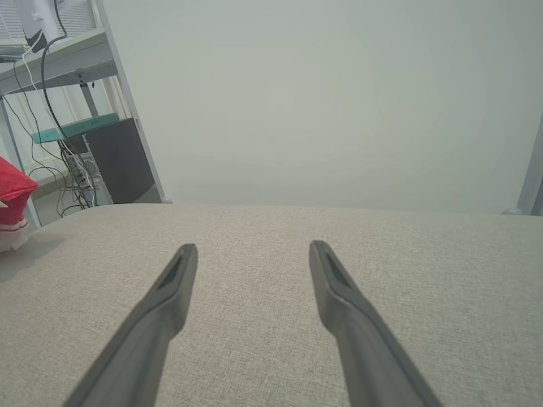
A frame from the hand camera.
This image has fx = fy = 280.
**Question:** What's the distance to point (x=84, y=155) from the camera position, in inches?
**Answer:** approximately 54.9 in

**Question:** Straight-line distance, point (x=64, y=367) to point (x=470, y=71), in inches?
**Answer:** approximately 28.8 in

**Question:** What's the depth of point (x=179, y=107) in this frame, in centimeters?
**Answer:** approximately 77.6 cm

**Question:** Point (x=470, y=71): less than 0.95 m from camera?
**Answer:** yes

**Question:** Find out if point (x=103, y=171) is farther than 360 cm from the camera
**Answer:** no

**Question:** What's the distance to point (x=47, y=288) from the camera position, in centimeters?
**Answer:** approximately 30.5 cm

